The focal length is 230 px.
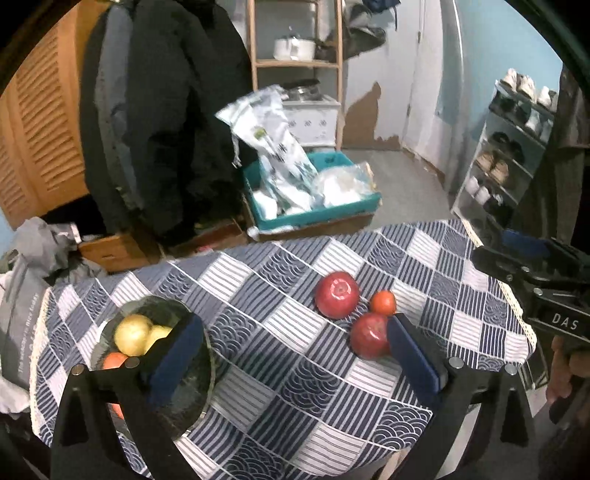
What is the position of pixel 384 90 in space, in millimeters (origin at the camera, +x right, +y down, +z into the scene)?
(683, -1189, 1296)

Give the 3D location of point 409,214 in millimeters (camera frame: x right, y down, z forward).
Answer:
(646, -190, 1132)

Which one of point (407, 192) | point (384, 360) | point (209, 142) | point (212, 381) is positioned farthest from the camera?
point (407, 192)

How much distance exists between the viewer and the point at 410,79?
1.220m

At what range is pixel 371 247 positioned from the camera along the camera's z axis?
0.435m

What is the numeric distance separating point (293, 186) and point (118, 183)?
48.7 cm

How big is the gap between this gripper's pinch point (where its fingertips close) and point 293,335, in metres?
0.214

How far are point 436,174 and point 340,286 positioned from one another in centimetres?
167.8

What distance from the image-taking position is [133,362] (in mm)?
61

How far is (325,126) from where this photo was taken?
692 millimetres

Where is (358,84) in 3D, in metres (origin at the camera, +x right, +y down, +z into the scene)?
(0.465, -1.170, 1.250)

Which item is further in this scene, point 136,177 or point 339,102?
point 339,102

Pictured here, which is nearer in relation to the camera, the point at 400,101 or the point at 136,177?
the point at 136,177

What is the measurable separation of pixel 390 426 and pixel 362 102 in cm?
178.7

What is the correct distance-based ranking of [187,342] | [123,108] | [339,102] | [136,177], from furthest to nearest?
[339,102] → [136,177] → [123,108] → [187,342]

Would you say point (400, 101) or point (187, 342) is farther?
point (400, 101)

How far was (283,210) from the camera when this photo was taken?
61.1 centimetres

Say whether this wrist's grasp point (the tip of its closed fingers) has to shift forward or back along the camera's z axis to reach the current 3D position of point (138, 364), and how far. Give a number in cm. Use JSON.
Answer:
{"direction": "back", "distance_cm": 7.0}

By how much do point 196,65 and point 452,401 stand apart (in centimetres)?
64.4

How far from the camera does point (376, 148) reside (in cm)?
167.7

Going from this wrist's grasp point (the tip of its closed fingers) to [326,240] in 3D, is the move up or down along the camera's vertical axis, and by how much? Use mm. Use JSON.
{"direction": "up", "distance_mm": 51}

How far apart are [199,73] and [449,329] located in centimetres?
76.6

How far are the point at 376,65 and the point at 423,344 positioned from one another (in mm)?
1795

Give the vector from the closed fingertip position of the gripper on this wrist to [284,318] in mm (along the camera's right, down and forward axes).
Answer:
(-14, 71, 207)

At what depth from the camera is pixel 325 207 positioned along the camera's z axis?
0.588 metres

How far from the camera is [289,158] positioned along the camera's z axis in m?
0.613

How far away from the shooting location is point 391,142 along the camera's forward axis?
1652 mm
